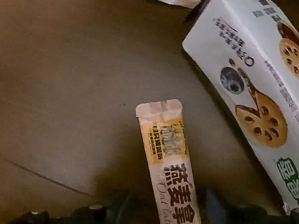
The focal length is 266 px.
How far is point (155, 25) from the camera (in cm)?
16.2
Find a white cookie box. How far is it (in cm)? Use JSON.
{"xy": [282, 108], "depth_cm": 12.0}
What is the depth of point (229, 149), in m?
0.163
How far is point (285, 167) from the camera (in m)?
0.137
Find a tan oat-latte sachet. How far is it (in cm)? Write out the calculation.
Location: (171, 178)
Edges: (153, 189), (193, 182)
Size in the image = √((193 − 153)² + (189 − 182)²) = 41 px
Physical size ≈ 2.4 cm
Distance = focal length × physical size / size in the image = 266 × 2.4 / 41 = 15.6 cm
